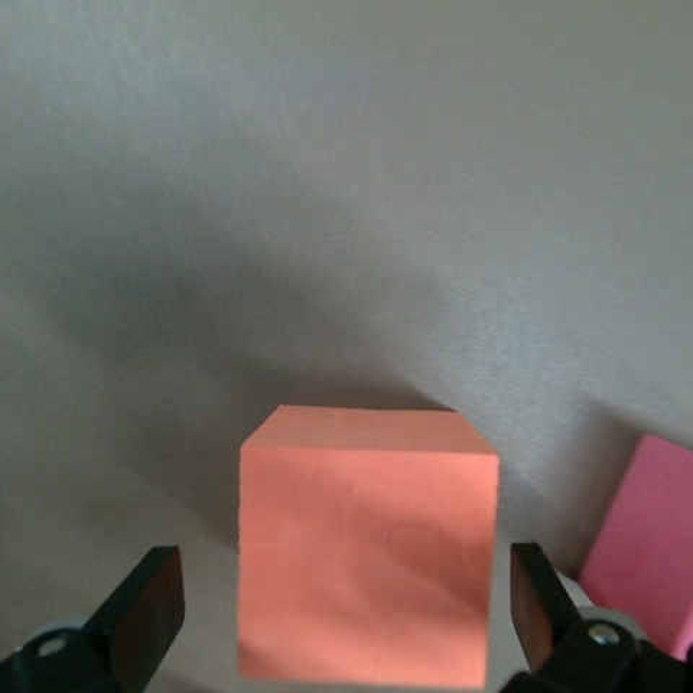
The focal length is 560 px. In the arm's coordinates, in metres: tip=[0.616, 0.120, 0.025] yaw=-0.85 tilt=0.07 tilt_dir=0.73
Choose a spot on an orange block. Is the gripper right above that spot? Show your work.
Orange block: at (370, 506)
Spot straight below the gripper: (347, 552)
Error right in the image ≈ 0.008 m
Error up in the image ≈ 0.025 m
Image right, in the arm's axes = (cos(yaw), sin(yaw)) = (cos(-0.85), sin(-0.85)) = (0.660, -0.751)
Image up, in the arm's axes = (-sin(yaw), cos(yaw)) = (0.751, 0.660)
Move = error right * image right + error up * image up = 0.008 * (0.660, -0.751) + 0.025 * (0.751, 0.660) = (0.024, 0.010) m
Goal = tip + move = (0.616, 0.120) + (0.024, 0.010) = (0.640, 0.130) m
Distance to move = sqrt(0.024^2 + 0.010^2) = 0.026 m
Lined up (within 0.02 m)? 0.026 >= 0.02, so no
